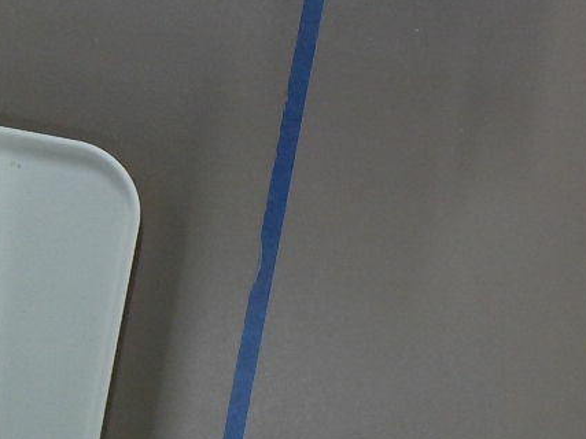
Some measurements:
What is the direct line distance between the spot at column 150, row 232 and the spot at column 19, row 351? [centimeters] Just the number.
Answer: 8.7
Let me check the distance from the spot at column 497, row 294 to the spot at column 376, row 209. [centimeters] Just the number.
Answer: 7.8
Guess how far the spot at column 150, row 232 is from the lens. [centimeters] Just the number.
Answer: 32.3
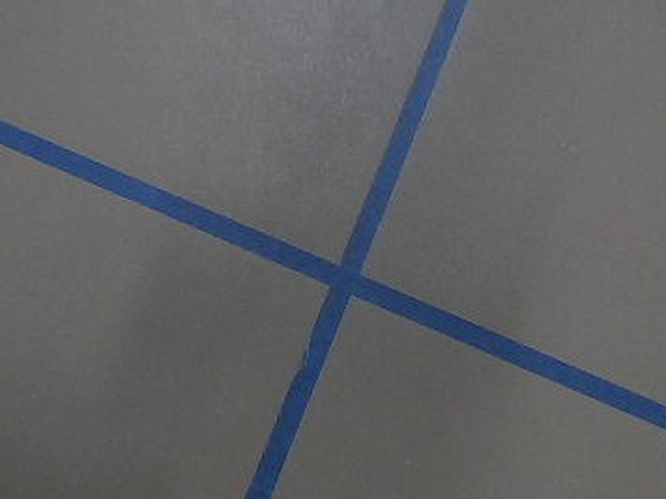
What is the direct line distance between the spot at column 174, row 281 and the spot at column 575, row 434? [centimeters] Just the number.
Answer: 18.8
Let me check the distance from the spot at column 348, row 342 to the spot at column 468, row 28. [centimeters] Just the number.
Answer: 16.7
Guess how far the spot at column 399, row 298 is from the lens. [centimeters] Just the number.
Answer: 38.8
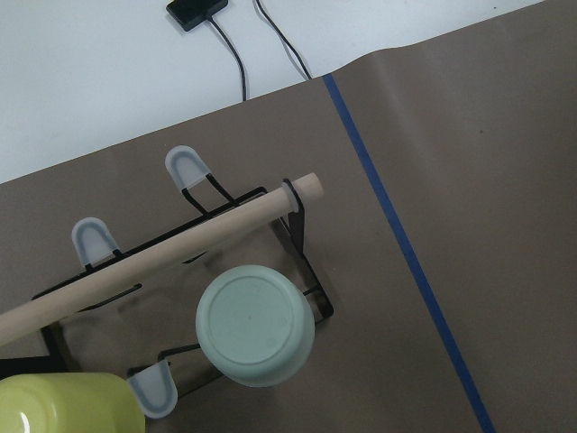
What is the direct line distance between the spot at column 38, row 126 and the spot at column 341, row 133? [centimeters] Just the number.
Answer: 39.1
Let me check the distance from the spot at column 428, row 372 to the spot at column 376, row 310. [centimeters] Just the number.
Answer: 6.6
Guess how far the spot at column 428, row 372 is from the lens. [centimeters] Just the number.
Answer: 35.8
